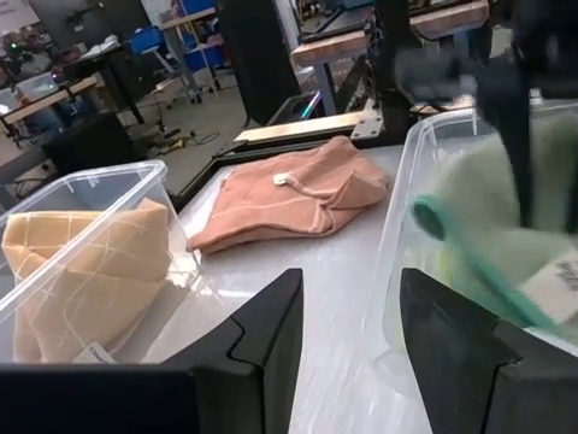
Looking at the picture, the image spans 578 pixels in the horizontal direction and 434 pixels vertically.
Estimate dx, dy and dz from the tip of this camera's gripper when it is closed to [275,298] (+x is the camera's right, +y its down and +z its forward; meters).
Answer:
(-0.022, -0.003, -0.025)

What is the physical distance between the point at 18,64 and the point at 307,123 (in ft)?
13.554

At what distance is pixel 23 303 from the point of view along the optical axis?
0.308 meters

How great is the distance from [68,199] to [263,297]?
520 mm

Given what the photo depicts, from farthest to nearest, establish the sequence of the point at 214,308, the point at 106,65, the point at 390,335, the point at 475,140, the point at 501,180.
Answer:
the point at 106,65 → the point at 214,308 → the point at 475,140 → the point at 501,180 → the point at 390,335

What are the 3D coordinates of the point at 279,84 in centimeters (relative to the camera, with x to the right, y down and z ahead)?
(-7.5, -120.6, 360.1)

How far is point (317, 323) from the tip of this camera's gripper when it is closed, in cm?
28.6

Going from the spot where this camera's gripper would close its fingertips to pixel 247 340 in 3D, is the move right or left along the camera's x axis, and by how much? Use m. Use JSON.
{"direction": "left", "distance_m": 0.026}

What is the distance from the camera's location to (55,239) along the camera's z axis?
0.381 meters

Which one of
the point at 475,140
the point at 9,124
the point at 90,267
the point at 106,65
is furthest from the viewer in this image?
the point at 106,65

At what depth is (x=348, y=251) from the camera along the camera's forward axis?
0.458 meters

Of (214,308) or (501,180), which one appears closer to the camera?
(501,180)

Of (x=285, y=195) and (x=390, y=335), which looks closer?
(x=390, y=335)

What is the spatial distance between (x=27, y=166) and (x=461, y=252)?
4.003m

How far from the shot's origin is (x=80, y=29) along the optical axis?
4.145 m

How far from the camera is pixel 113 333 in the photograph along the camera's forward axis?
40.0 centimetres

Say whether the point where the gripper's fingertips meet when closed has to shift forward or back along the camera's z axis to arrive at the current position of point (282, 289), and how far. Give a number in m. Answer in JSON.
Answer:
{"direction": "back", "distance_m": 0.020}

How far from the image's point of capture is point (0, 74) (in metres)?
3.783

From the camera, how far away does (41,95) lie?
3.546 metres

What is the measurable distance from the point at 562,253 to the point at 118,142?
3827 millimetres

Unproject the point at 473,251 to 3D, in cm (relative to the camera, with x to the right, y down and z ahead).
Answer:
(10.0, 1.9, 20.3)

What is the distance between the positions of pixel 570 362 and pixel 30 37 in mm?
5027

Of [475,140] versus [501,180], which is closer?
[501,180]

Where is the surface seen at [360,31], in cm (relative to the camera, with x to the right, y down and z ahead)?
(32.4, -83.0, 173.4)

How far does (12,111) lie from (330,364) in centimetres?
383.2

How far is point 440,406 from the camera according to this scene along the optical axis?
0.077 meters

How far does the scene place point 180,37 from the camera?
5.065m
